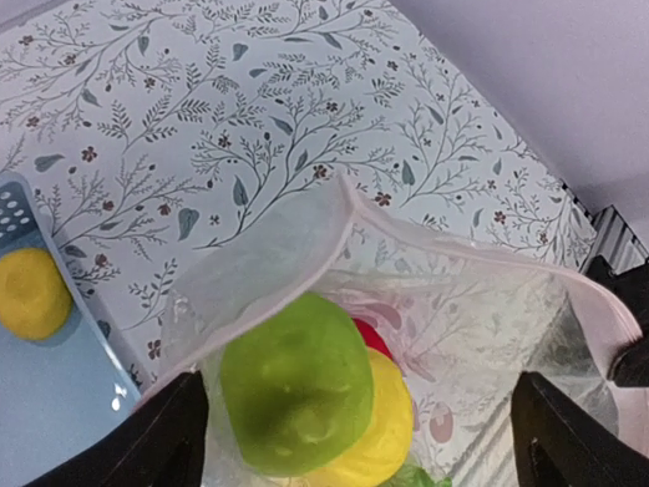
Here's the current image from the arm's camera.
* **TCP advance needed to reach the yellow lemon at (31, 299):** 0.119 meters.
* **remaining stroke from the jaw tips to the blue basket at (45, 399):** 0.089 meters.
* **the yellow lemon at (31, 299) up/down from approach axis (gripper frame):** 0.096 meters down.
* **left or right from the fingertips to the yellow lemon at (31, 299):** Left.
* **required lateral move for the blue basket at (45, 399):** Left.
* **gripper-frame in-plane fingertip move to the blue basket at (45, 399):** 0.261 meters left / 0.185 meters down.
